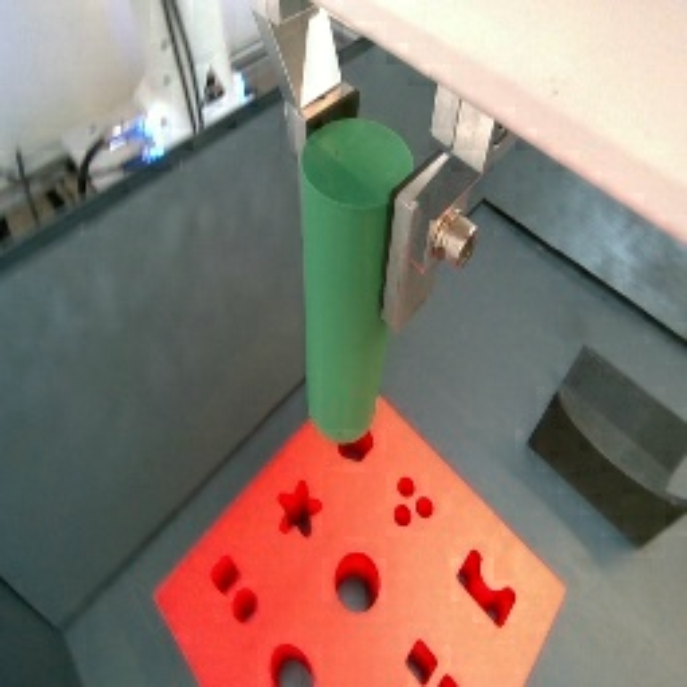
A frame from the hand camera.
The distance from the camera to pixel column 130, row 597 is 36.8 cm.
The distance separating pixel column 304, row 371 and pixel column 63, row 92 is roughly 64.1 cm.
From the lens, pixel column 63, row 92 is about 74.4 cm away.
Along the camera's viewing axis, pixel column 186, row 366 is 40.4 cm out.
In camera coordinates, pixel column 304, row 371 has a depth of 47.1 cm.
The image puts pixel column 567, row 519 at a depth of 40.3 cm.
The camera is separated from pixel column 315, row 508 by 36.6 cm.
